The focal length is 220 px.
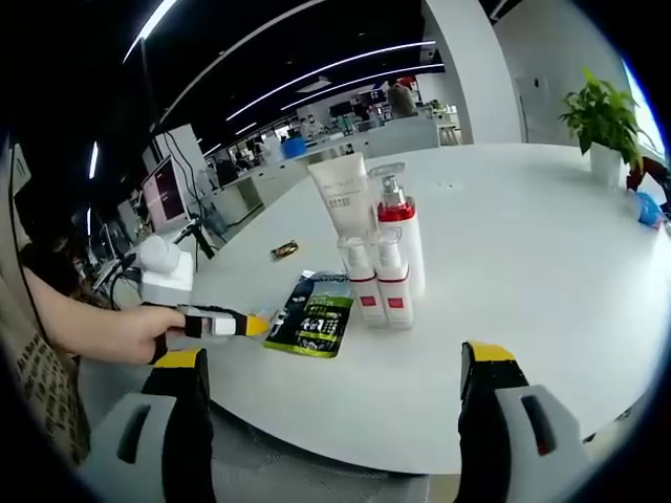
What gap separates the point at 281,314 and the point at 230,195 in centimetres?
362.2

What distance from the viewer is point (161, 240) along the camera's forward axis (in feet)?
0.61

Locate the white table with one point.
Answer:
(545, 272)

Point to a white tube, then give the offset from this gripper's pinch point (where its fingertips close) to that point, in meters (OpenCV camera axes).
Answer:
(341,194), offset (-0.004, -0.114, 0.099)

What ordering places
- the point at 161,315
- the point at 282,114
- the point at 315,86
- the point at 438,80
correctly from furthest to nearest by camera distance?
the point at 282,114 → the point at 315,86 → the point at 438,80 → the point at 161,315

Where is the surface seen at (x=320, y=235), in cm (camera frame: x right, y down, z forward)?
(-3.2, -3.6, 51.4)

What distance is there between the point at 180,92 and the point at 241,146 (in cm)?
244.3

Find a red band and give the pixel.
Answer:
[395,213]

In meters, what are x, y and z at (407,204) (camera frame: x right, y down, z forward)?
(0.072, -0.045, 0.204)

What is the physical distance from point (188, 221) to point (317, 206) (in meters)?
0.42

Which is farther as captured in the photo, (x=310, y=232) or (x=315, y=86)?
(x=315, y=86)

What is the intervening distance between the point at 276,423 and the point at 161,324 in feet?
0.53

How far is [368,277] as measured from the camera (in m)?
0.21

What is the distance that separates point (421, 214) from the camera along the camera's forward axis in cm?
44.1

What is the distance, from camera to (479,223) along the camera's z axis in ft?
1.13

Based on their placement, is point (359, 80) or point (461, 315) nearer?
point (461, 315)

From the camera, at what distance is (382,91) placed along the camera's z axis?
12.329ft

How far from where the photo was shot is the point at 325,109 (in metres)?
4.76

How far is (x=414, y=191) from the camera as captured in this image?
557 millimetres

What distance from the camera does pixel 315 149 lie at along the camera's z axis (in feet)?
8.77

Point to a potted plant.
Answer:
(603, 121)
